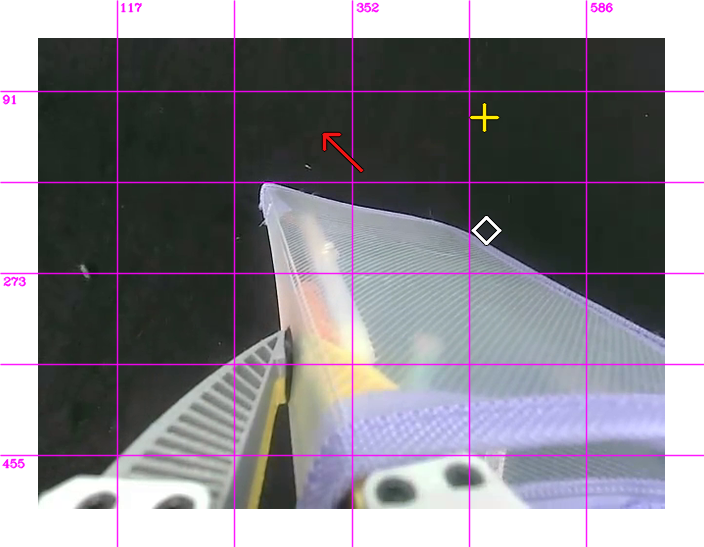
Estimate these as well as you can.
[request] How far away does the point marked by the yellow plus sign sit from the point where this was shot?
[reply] 288 millimeters
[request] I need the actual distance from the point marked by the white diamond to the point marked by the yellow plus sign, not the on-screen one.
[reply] 72 millimeters
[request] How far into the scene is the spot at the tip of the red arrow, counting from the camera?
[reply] 272 millimeters
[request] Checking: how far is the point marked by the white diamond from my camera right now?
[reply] 295 millimeters
